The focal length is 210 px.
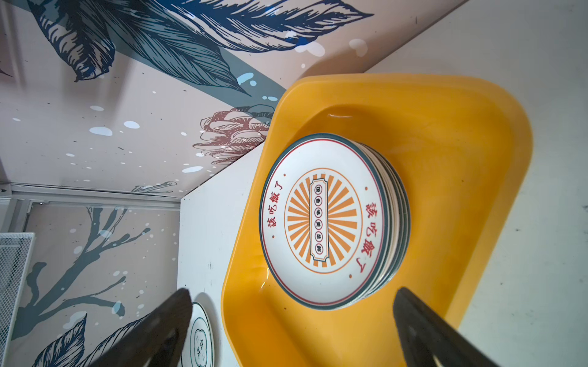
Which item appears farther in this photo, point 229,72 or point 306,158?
point 229,72

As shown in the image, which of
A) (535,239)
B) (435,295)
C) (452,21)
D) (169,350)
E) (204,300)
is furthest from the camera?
(204,300)

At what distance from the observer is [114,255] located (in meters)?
0.616

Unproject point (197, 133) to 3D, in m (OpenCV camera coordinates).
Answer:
(-0.191, -0.089, 0.412)

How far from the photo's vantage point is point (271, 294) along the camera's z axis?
1.123 ft

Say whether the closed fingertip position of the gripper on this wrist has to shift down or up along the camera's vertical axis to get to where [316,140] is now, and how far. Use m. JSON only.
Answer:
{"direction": "up", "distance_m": 0.096}

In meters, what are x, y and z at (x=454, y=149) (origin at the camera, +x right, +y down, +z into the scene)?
(0.153, -0.028, 0.195)

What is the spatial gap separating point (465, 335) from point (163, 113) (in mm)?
469

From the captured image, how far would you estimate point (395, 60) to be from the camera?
0.251 m

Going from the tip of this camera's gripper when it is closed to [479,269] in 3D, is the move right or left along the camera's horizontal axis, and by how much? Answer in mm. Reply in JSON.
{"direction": "right", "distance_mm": 114}

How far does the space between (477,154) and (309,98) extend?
184 mm

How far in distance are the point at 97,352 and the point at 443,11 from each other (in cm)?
96.5

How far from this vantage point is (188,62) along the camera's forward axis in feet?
0.881

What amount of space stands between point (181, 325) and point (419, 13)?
0.333 metres

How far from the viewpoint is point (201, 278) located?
1.764ft

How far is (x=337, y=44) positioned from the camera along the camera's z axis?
262 millimetres

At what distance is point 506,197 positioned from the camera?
12.0cm

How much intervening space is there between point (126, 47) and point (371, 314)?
0.404 m

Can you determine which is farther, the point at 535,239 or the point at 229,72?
the point at 229,72

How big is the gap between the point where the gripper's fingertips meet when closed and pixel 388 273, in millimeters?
141

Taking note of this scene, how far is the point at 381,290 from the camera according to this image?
22.6cm

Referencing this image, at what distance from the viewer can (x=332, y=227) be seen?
228 mm

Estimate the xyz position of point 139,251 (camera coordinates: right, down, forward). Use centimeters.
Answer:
(-49.4, 21.3, 66.1)

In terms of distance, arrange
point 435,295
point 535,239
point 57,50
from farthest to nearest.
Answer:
point 57,50 → point 435,295 → point 535,239

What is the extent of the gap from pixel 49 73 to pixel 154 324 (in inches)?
14.50

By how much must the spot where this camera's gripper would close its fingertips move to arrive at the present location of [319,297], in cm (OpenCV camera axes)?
(2.9, 6.5, 12.3)

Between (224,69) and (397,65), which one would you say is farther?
(224,69)
